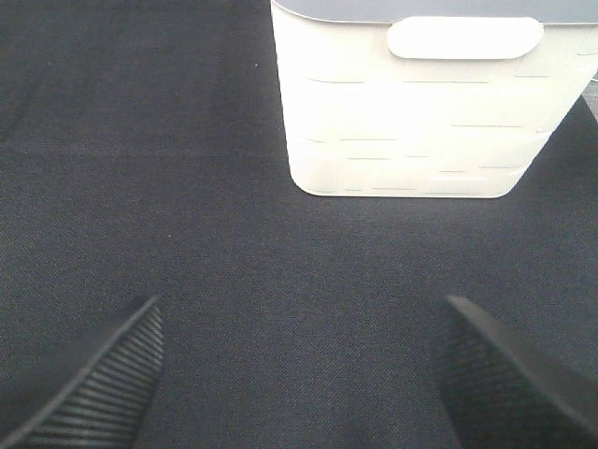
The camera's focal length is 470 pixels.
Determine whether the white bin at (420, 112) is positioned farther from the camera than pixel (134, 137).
No.
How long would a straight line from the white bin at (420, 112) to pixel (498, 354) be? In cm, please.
I get 26.2 centimeters.
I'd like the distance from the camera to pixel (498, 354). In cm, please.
That's 8.8 centimeters.
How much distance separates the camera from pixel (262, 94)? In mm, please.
The depth is 498 millimeters.
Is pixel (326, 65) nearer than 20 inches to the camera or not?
Yes.
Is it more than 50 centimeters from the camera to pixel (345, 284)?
No.
